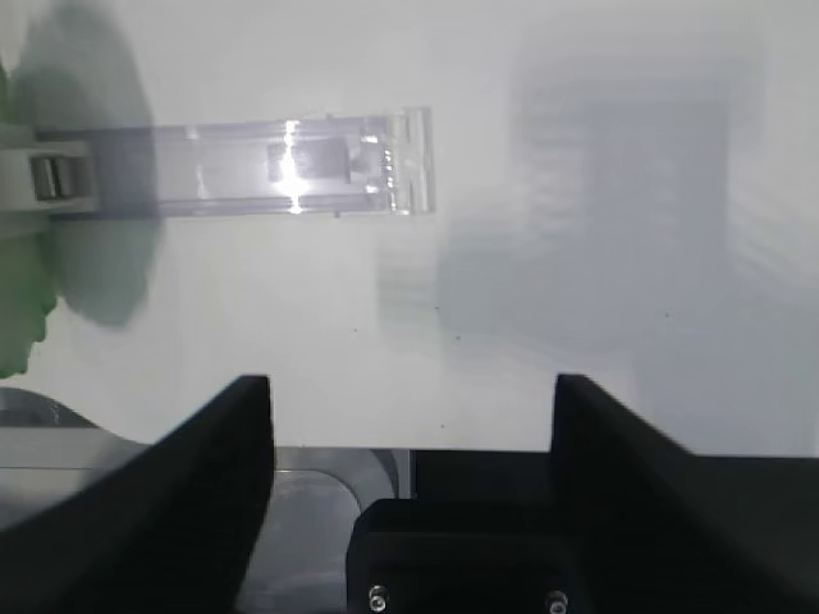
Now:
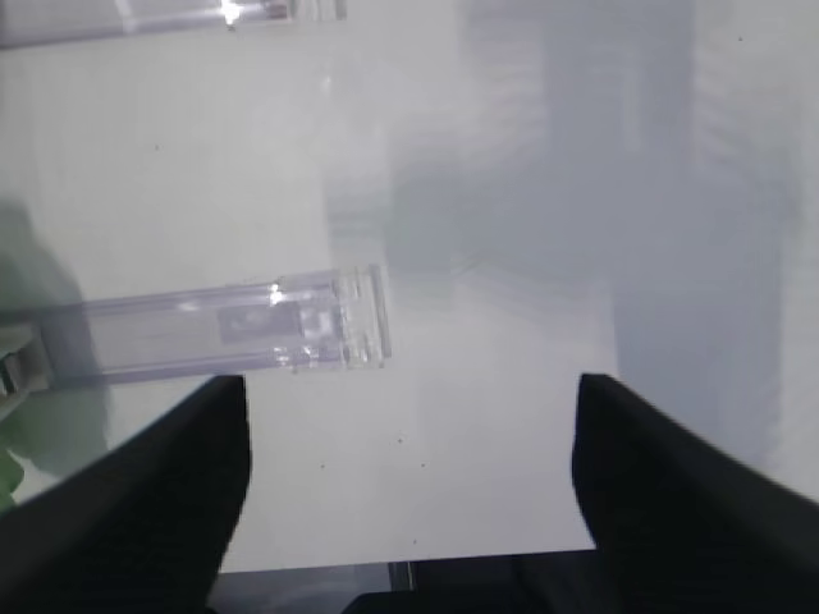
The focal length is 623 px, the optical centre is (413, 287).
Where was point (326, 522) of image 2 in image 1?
[355, 388]
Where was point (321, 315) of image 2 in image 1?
[370, 156]
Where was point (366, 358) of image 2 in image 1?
[410, 211]
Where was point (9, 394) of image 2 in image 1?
[64, 193]
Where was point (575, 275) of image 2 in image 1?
[627, 132]
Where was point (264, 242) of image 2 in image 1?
[322, 77]
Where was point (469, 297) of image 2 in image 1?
[518, 149]
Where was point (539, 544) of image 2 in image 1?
hidden
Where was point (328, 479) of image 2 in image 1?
[361, 339]
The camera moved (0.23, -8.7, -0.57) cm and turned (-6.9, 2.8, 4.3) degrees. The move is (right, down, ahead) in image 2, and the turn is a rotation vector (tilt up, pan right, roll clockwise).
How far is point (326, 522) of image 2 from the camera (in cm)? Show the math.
In image 1: (355, 388)
Lens distortion: small
Corrected for the turn = (355, 388) rotated by (6.9, -2.8, -4.3) degrees = (330, 318)
Disparity in y = 318 - 522 = -204 px
Pixels from centre = 318 - 287 = 31 px
Depth = (focal length · move down - pixels from centre · move ahead) / disparity = (623 · (-8.7) - 31 · (-0.57)) / (-204) = (-5420.1 - (-17.67)) / (-204) = -5402.43 / (-204) = 26.5 cm
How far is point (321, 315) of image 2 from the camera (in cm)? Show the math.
In image 1: (370, 156)
Lens distortion: small
Corrected for the turn = (370, 156) rotated by (6.9, -2.8, -4.3) degrees = (324, 79)
Disparity in y = 79 - 315 = -236 px
Pixels from centre = 79 - 287 = -208 px
Depth = (focal length · move down - pixels from centre · move ahead) / disparity = (623 · (-8.7) - (-208) · (-0.57)) / (-236) = (-5420.1 - 118.56) / (-236) = -5538.66 / (-236) = 23.5 cm
